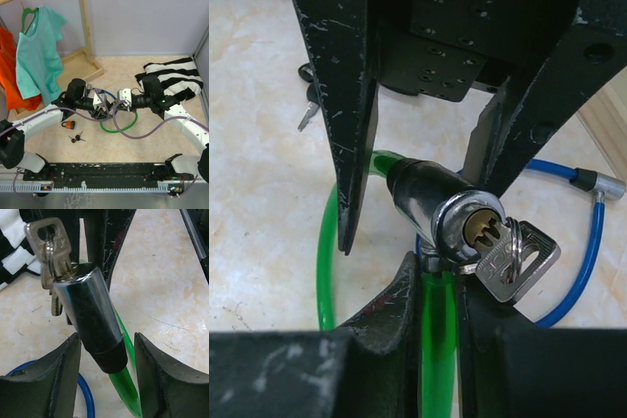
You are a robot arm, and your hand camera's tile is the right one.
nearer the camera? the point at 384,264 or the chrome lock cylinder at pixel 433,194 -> chrome lock cylinder at pixel 433,194
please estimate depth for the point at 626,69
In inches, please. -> 19.4
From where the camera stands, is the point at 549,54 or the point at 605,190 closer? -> point at 549,54
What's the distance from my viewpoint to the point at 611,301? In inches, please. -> 15.0
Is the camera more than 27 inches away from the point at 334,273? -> no
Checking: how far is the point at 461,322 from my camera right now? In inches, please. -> 3.6
